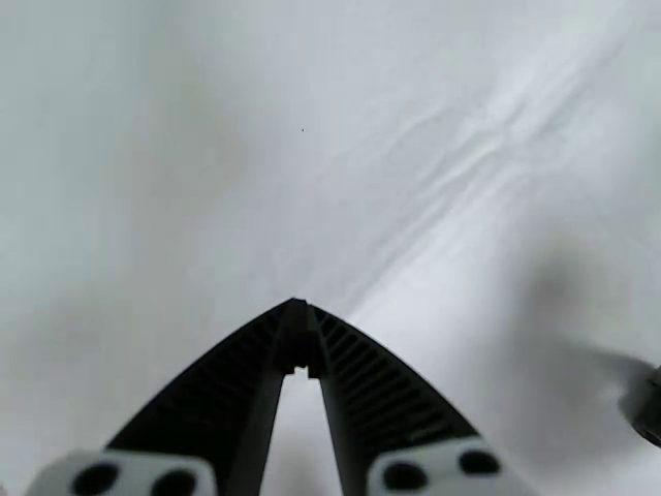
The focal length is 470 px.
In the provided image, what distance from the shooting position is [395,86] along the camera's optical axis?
25.9 cm

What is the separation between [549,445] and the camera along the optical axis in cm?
22.7

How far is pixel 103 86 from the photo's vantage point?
0.254m

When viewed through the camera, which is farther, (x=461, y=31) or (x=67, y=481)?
(x=461, y=31)

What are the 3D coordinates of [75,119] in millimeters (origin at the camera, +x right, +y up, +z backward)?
(-137, 68, -250)

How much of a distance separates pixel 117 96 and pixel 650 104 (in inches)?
11.62

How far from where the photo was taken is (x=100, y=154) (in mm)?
247

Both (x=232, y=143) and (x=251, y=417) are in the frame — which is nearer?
(x=251, y=417)

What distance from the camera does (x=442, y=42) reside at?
10.42 inches

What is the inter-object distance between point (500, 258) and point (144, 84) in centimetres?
21.3

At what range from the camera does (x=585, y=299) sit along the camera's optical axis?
0.790ft

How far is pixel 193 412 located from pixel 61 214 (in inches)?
7.67

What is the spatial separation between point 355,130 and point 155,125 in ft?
0.353

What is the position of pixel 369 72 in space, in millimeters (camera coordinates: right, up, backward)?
(21, 97, -260)

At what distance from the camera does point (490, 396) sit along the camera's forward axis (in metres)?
0.230

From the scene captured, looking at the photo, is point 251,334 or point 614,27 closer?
point 251,334

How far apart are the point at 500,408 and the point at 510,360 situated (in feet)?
0.079

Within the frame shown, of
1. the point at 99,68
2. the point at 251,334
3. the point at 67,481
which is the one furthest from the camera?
the point at 99,68

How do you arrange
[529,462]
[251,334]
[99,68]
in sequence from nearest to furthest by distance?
[251,334] → [529,462] → [99,68]

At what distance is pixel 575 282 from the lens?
0.794 feet

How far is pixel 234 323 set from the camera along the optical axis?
0.234 meters

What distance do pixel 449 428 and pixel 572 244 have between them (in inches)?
7.64

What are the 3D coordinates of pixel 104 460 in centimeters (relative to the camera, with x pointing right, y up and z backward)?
(-3.7, -3.4, -7.6)
